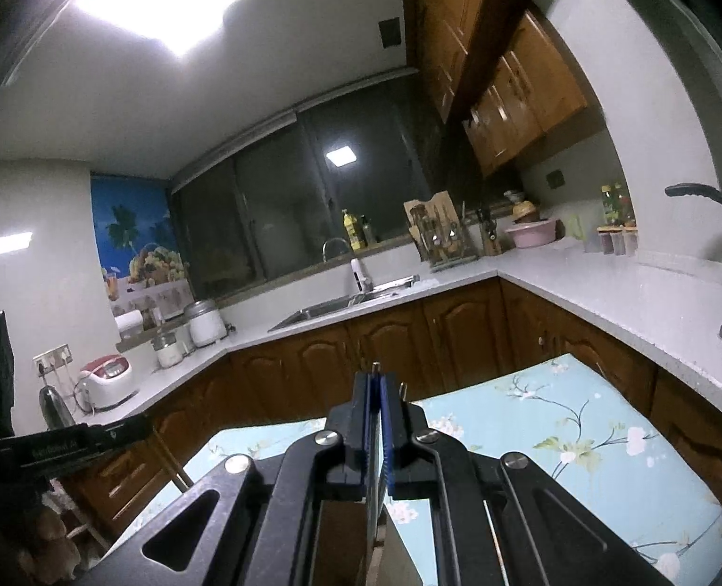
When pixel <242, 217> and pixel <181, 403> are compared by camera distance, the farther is pixel <242, 217>.
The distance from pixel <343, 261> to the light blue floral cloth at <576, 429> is 162 centimetres.
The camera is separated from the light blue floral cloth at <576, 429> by 26 centimetres.
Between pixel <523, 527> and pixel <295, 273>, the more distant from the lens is pixel <295, 273>.
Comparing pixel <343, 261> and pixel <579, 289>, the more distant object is pixel <343, 261>.
